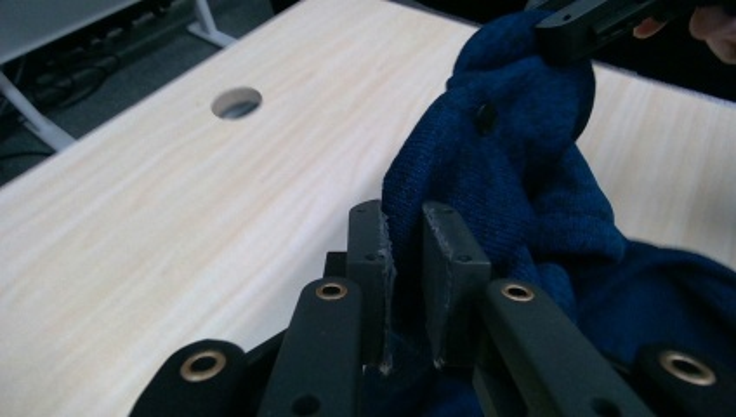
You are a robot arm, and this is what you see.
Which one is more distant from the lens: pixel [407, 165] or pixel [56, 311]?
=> Pixel [56, 311]
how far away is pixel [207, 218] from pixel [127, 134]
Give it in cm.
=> 14.3 cm
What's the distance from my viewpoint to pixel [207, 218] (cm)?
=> 29.2 cm
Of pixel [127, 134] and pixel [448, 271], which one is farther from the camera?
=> Pixel [127, 134]
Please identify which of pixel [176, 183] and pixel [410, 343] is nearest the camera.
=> Pixel [410, 343]
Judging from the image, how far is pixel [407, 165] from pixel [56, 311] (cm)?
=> 27.8 cm
